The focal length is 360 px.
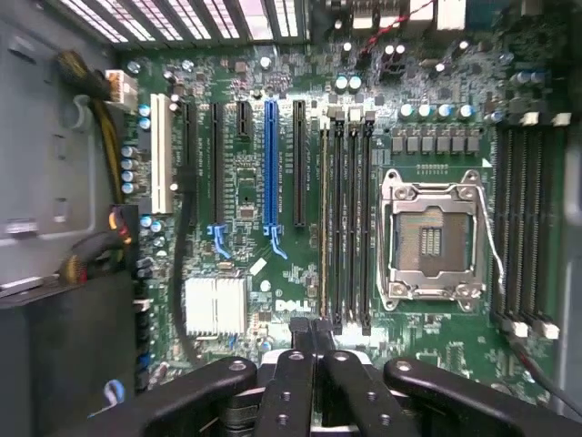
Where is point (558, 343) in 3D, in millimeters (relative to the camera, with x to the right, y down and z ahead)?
(194, 87, 255)

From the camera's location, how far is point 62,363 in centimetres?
18.5

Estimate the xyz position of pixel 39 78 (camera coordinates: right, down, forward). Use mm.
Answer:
(-143, -82, 202)

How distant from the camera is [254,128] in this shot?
10.50 inches

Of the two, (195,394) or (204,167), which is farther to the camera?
(204,167)

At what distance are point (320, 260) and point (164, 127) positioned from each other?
15.0cm

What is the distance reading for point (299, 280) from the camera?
0.270 meters

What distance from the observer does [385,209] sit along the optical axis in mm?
261

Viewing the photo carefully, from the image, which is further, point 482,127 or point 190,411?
point 482,127

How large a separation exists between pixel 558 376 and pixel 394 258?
0.146m

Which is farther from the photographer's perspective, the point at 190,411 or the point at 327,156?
the point at 327,156

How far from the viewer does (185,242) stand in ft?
0.901

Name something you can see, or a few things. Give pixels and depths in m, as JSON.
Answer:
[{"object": "ram", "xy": [324, 227], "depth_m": 0.262}, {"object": "empty processor socket", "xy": [433, 238], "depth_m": 0.259}, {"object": "motherboard", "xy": [245, 182], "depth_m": 0.269}]

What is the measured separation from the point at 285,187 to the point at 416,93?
11.6cm

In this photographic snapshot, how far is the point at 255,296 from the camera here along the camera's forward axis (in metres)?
0.273

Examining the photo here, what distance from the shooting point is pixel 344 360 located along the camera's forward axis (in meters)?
0.107

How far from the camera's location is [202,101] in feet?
0.882

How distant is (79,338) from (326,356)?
15.8cm
